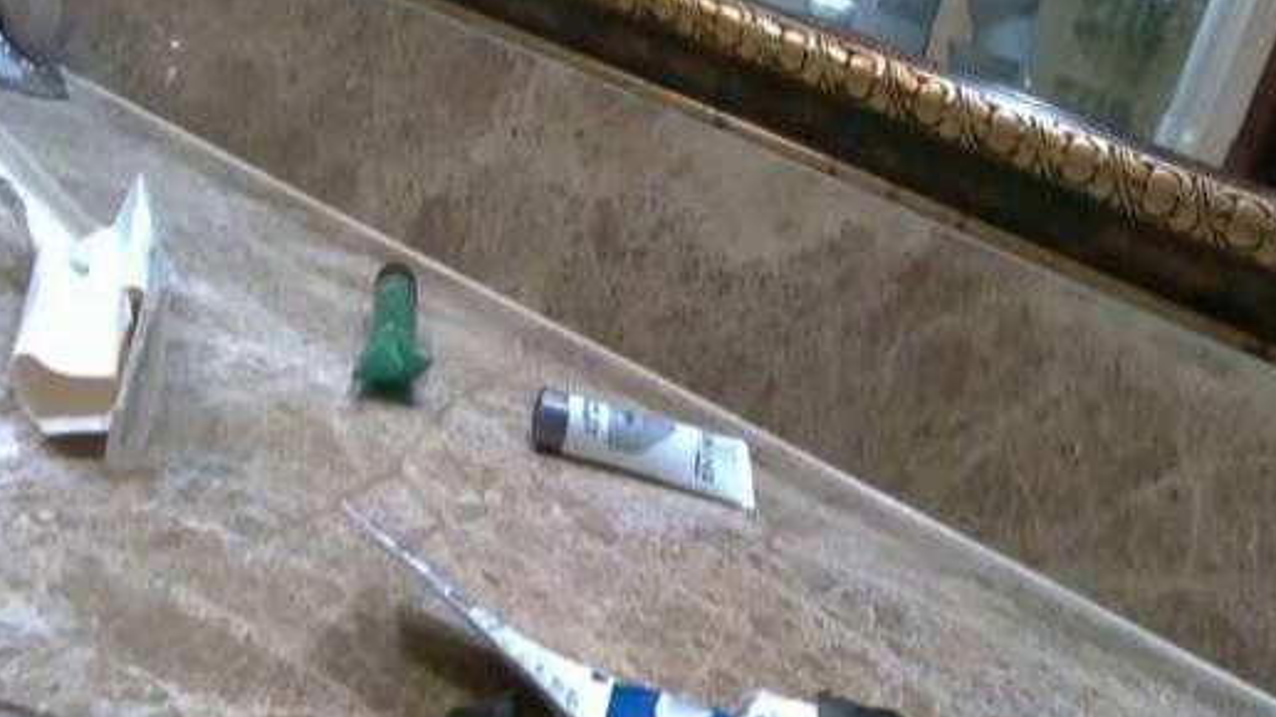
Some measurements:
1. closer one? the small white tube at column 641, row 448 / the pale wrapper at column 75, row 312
Pretty sure it's the pale wrapper.
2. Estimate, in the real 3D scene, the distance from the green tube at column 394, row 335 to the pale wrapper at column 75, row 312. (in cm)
They're about 12.5 cm apart.
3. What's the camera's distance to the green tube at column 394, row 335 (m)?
Its depth is about 0.378 m.
